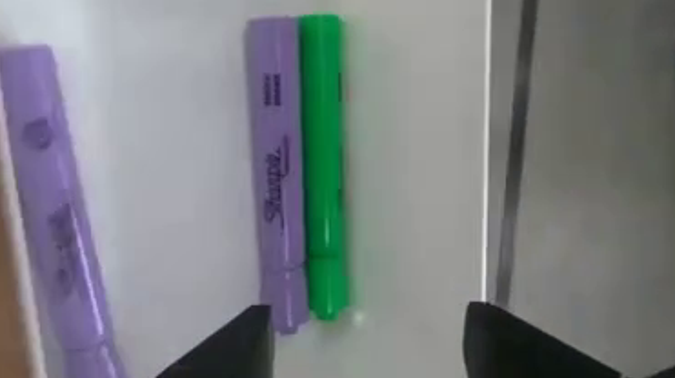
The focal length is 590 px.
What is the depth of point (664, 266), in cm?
225.2
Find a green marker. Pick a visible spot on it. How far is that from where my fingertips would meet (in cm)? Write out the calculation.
Where the fingertips would meet: at (377, 326), depth ≈ 10.9 cm
Green marker: at (322, 151), depth ≈ 22.6 cm
Ahead = object depth - fingertip depth = 22.6 - 10.9 = 11.7 cm
Right of the fingertips ≈ -0.9 cm
Down from the fingertips ≈ -4.7 cm
Distance = √(ahead² + right² + down²) = √(11.7² + (-0.9)² + (-4.7)²) = 12.6 cm
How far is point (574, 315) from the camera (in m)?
1.916
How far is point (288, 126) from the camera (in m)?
0.216
